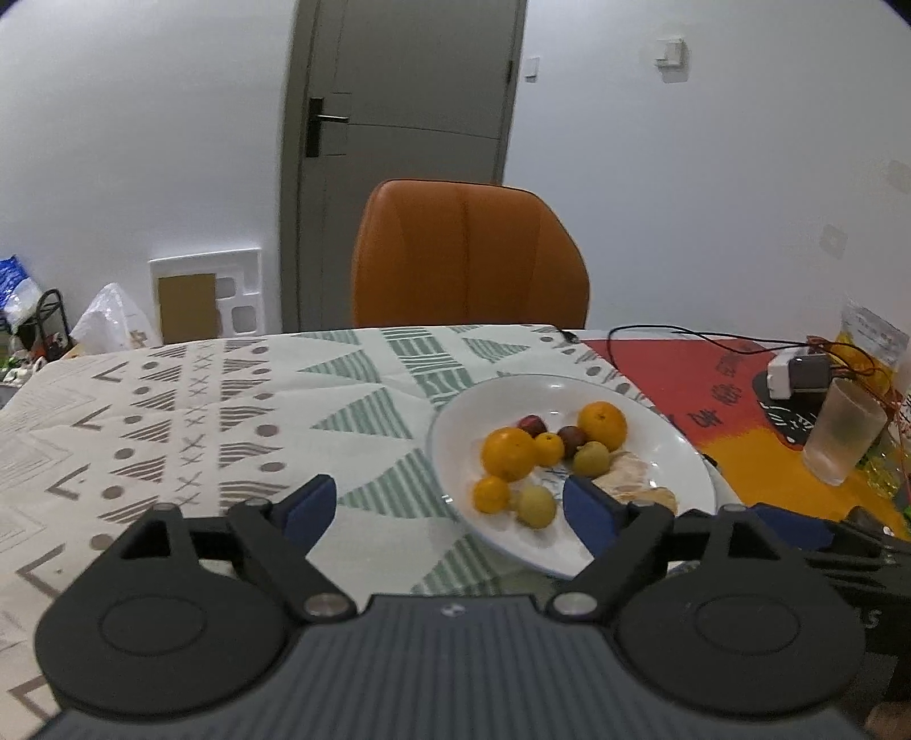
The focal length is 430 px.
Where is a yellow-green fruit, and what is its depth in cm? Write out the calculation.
Location: (537, 505)
Edges: (519, 522), (550, 491)
Span in pixels = √((550 - 519)² + (522 - 491)²) = 44 px
Actual span ≈ 2.7 cm
Depth = focal length · actual span / span in pixels = 430 · 2.7 / 44 = 26.4 cm
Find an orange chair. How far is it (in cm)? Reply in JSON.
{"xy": [467, 251], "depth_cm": 76.7}
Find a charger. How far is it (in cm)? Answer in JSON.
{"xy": [797, 373], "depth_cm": 44.9}
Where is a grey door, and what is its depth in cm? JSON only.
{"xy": [399, 143], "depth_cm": 141.6}
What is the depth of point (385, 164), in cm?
144.5
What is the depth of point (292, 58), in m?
1.103
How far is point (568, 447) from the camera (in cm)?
30.9
